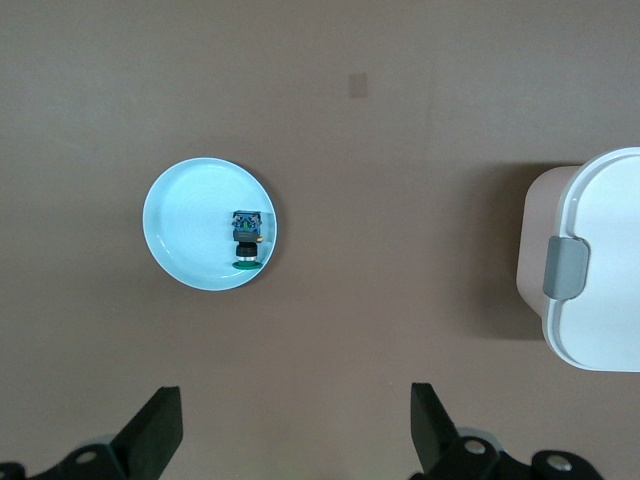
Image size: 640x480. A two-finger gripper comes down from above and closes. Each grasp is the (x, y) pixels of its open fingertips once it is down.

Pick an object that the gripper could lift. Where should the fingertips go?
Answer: [[230, 252], [252, 285]]

